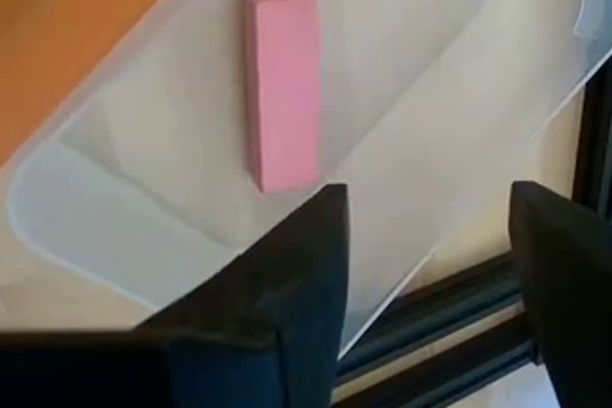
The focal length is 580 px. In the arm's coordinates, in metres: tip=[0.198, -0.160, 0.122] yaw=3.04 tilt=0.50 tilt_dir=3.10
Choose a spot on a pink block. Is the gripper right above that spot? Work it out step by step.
Pink block: pixel (283, 88)
Where the gripper would land: (231, 66)
Offset right in the image ≈ 0.015 m
Offset up in the image ≈ -0.008 m
Image right, in the arm's axes = (cos(yaw), sin(yaw)) = (cos(3.04), sin(3.04)) = (-0.995, 0.101)
Image up, in the arm's axes = (-sin(yaw), cos(yaw)) = (-0.101, -0.995)
Move = offset right × image right + offset up × image up = 0.015 × (-0.995, 0.101) + (-0.008) × (-0.101, -0.995) = (-0.014, 0.009) m
Goal = tip + move = (0.198, -0.160) + (-0.014, 0.009) = (0.184, -0.151) m
Length of the move = √((-0.014)² + 0.009²) = 0.017 m
Lined up (within 0.02 m)? 0.017 < 0.02, so yes
